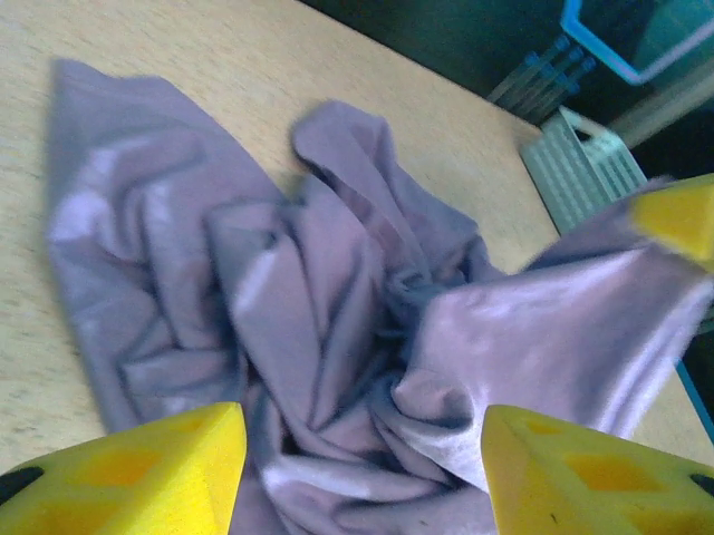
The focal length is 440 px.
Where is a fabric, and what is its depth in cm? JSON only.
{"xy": [348, 309], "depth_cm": 27.4}
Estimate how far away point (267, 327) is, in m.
0.242
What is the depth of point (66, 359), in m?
0.213
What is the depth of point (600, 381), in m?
0.224
